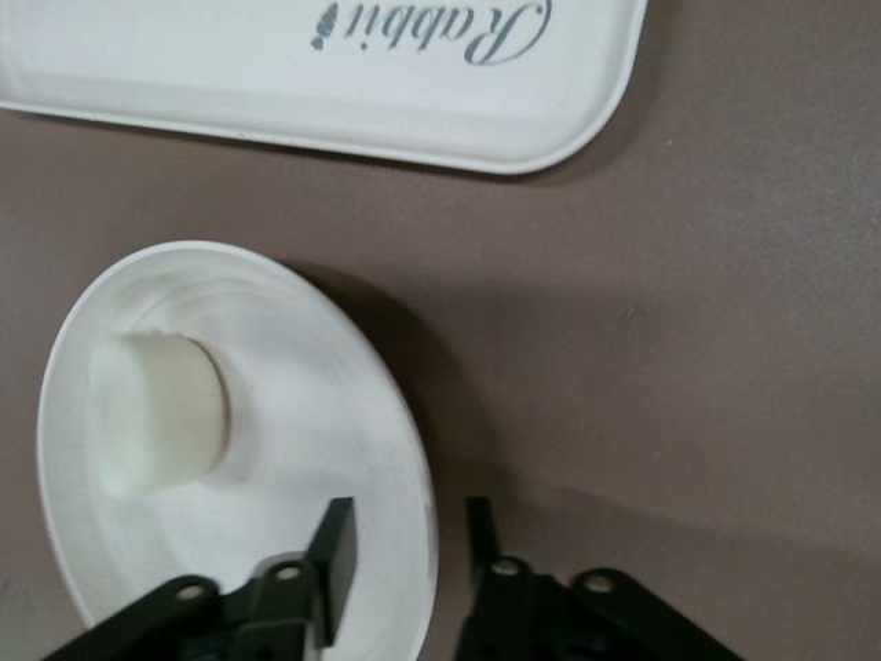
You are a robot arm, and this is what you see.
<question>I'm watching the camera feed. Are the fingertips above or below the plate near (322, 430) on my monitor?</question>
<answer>below</answer>
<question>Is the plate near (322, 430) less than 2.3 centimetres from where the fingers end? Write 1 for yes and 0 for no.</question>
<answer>0</answer>
